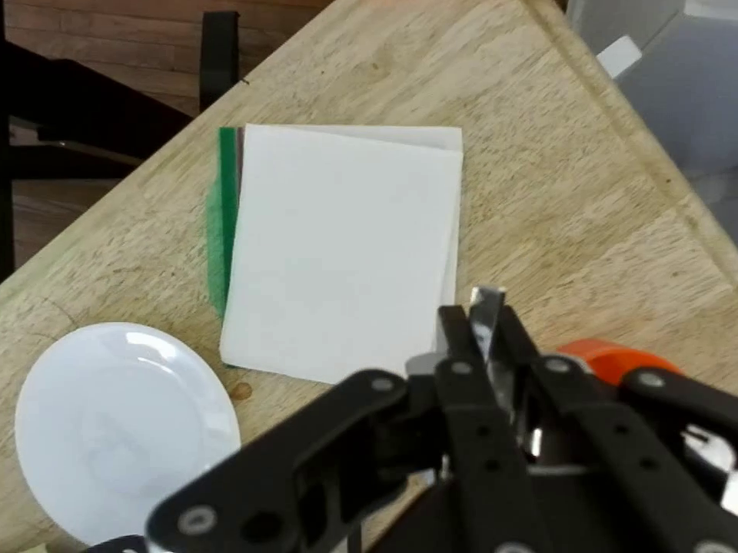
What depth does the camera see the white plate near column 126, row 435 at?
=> ~40.7 cm
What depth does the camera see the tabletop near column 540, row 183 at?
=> ~35.3 cm
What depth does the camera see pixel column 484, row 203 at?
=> ~36.0 cm
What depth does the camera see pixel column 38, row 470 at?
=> ~41.4 cm
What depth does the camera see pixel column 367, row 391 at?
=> ~11.7 cm
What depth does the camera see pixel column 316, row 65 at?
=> ~37.1 cm
